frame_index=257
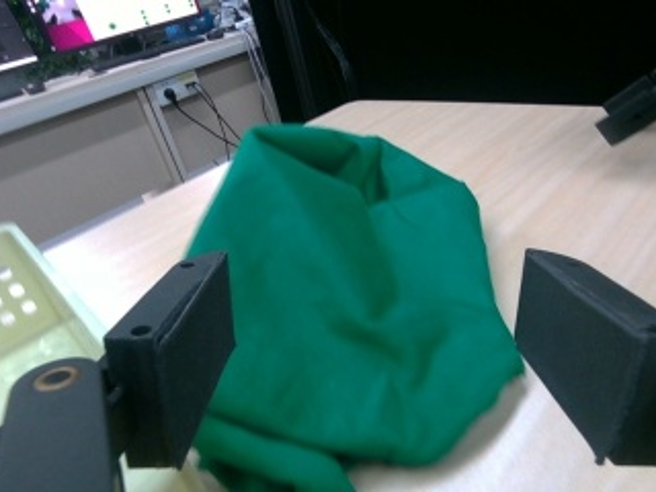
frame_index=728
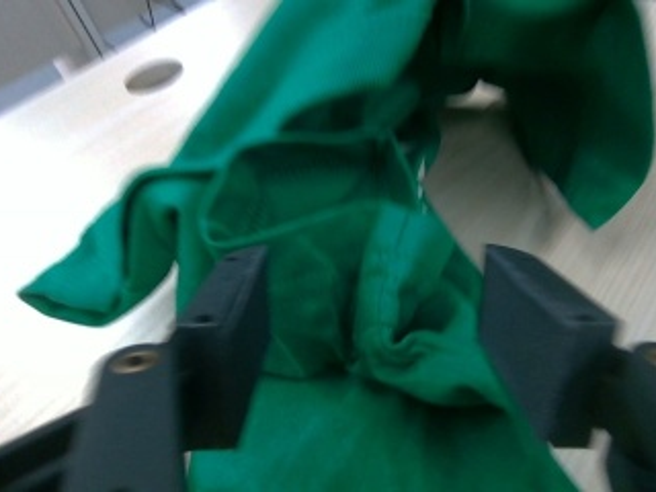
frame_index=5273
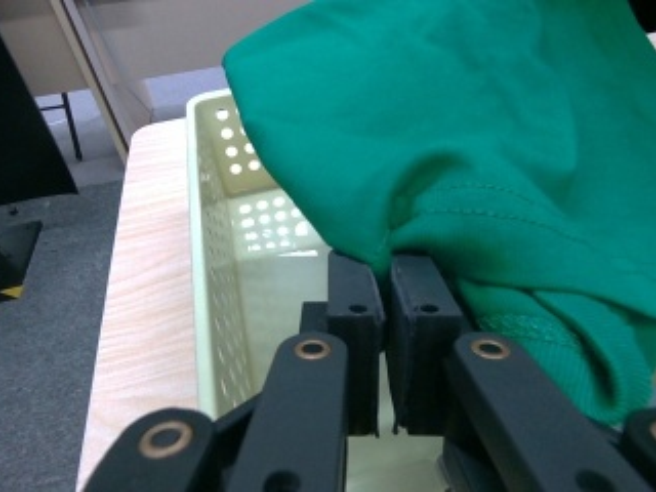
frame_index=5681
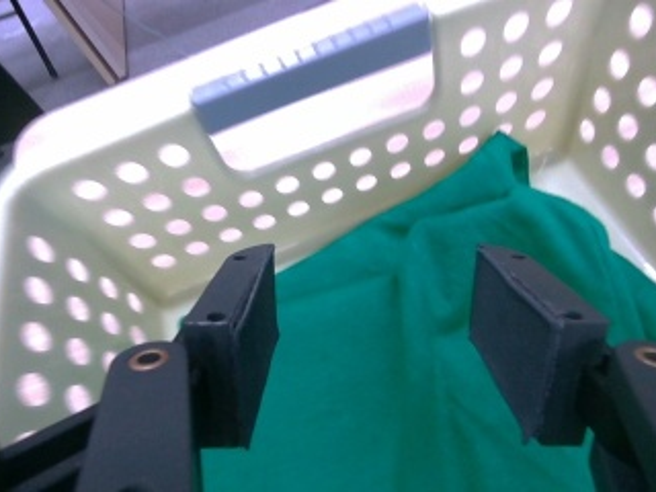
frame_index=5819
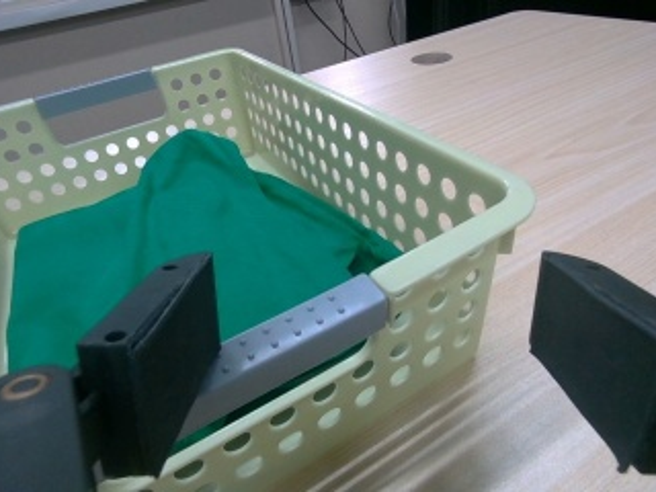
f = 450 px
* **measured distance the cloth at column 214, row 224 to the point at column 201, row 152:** 0.07m
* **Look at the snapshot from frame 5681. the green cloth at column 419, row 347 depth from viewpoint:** 0.15m
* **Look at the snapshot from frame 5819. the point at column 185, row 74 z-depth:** 0.33m
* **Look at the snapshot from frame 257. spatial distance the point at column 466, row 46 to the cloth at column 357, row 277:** 1.11m
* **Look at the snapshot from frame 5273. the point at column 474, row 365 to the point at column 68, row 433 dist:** 1.11m
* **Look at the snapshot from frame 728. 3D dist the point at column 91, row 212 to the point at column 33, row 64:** 1.40m
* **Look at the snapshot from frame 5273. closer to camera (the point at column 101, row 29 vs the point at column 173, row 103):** the point at column 101, row 29
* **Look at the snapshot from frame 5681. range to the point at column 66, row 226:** 0.15m
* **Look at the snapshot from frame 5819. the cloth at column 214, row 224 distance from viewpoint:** 0.26m
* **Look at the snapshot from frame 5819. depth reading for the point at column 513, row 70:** 0.46m
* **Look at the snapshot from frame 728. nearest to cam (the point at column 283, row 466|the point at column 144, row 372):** the point at column 144, row 372
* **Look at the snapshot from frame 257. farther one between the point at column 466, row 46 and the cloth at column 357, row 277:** the point at column 466, row 46
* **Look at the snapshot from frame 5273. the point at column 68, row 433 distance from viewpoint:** 0.95m
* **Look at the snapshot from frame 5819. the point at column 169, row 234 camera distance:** 0.26m
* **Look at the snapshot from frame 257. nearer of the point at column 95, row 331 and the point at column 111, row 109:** the point at column 95, row 331
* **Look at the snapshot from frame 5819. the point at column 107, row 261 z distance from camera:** 0.26m
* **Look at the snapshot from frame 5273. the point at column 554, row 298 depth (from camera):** 0.09m
